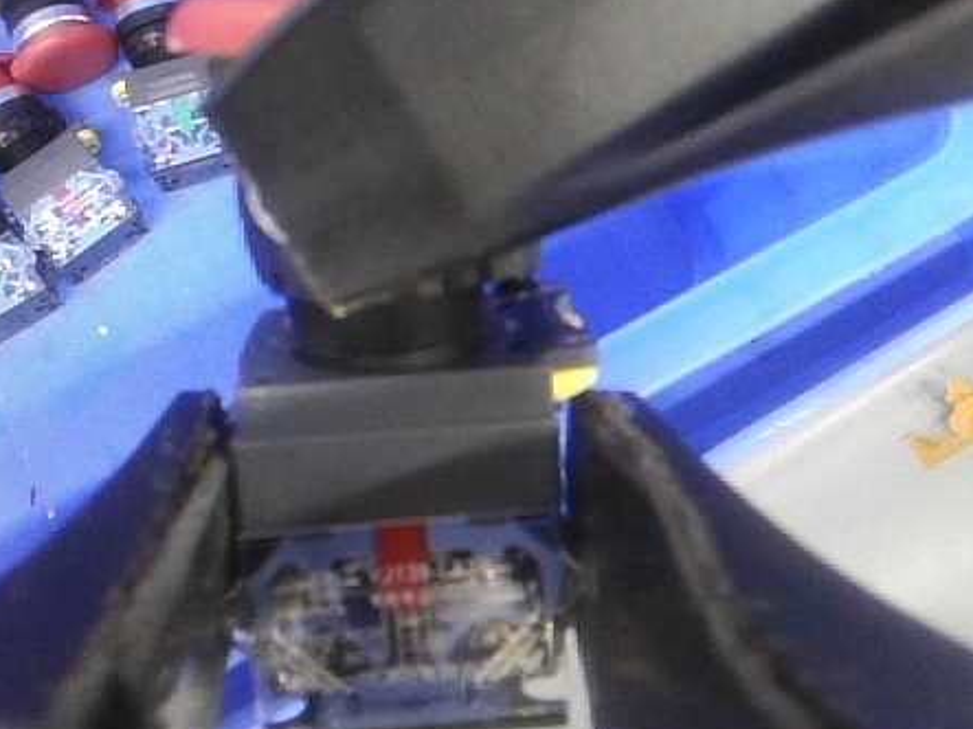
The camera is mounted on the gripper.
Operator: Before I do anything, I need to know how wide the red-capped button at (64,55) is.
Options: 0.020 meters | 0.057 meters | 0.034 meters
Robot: 0.034 meters
